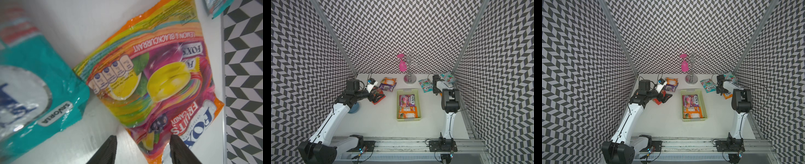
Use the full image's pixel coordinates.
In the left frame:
Let me know the depth of the orange candy bag at (156, 79). -> The depth is 9.0 cm.
Tell me how far it is between the orange candy bag at (156, 79) and the bench at (99, 28). -> It's about 6.8 cm.
camera to the bench at (99, 28) distance pls -> About 8.1 cm from the camera.
How far is the spot at (89, 114) from me, looking through this camera? -> Its depth is about 8.6 cm.
Is the distance from the camera to the spot at (154, 120) greater than the distance to the spot at (243, 7)? Answer yes or no. -> No
Can you tell how far the spot at (156, 103) is from the camera? -> 9.4 cm from the camera.
the depth at the spot at (93, 19)? -> It's 7.9 cm away.
